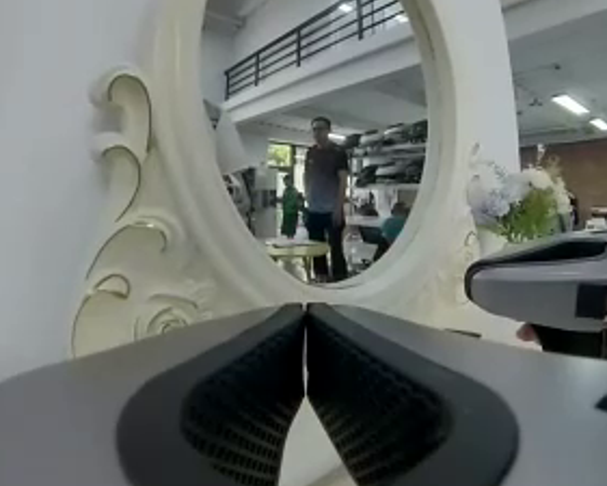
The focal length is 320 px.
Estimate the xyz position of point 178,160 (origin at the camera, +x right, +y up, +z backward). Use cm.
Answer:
(-11.2, 6.9, -27.4)

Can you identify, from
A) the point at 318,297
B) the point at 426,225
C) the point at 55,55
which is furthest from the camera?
the point at 426,225

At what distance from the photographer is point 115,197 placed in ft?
0.863

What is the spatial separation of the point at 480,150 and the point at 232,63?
510 mm

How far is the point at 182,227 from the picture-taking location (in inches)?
11.55

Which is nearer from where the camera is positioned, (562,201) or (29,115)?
(29,115)

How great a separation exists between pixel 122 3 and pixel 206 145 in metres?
0.168

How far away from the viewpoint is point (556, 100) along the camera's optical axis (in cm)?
378.5

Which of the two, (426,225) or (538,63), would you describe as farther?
(538,63)

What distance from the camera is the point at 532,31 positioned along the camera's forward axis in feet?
6.492

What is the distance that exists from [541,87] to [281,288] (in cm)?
506.4

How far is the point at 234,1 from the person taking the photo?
0.974 ft

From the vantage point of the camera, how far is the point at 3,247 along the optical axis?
0.731 ft

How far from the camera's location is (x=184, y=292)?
12.01 inches

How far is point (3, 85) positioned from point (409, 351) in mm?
337

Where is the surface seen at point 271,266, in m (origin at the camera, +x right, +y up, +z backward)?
(-0.033, -0.025, -0.347)

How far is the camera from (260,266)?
0.339 metres

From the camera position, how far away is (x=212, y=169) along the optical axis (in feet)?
0.963

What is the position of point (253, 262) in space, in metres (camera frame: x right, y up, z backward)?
(-0.049, -0.020, -0.333)

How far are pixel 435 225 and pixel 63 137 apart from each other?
0.524 m

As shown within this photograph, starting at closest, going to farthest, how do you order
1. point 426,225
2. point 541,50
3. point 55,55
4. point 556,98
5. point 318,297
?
point 55,55
point 318,297
point 426,225
point 541,50
point 556,98

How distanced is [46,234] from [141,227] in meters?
0.083

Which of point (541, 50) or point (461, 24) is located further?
point (541, 50)
